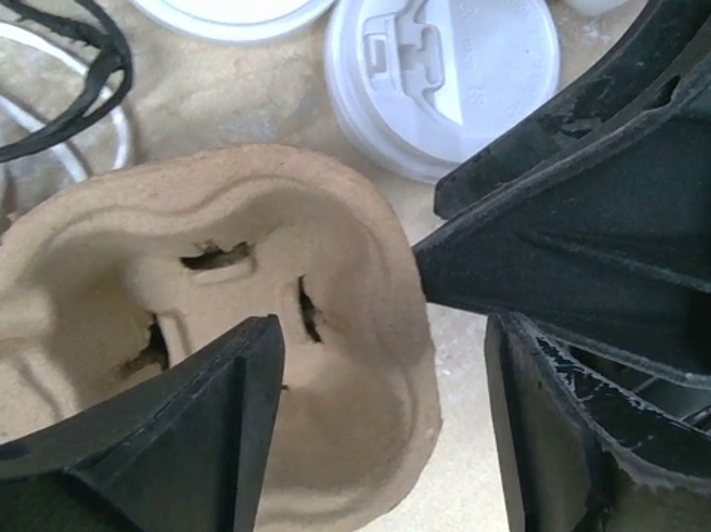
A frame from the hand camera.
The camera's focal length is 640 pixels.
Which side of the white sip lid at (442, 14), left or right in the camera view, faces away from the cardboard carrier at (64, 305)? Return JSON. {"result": "right"}
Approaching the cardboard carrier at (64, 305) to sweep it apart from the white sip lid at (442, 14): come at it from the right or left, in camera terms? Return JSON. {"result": "right"}
